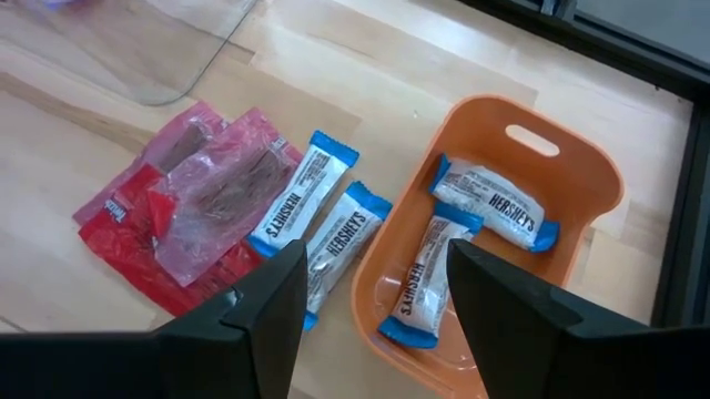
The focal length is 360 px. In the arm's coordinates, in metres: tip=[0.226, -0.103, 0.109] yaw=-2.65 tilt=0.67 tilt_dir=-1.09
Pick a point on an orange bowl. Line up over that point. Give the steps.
Orange bowl: pixel (586, 220)
Where the gripper would land: (371, 282)
Error right in the picture ≈ 0.125 m
Error up in the picture ≈ 0.034 m
Picture right, in the arm's axes = (cos(yaw), sin(yaw)) = (cos(-2.65), sin(-2.65)) = (-0.882, -0.472)
Picture up, in the arm's axes = (-sin(yaw), cos(yaw)) = (0.472, -0.882)
Move = error right × picture right + error up × picture up = 0.125 × (-0.882, -0.472) + 0.034 × (0.472, -0.882) = (-0.094, -0.089) m
New position = tip + move = (0.226, -0.103) + (-0.094, -0.089) = (0.132, -0.192) m
Distance to move = √((-0.094)² + (-0.089)²) = 0.129 m
Lined up before moving (within 0.02 m)? 0.129 ≥ 0.02, so no
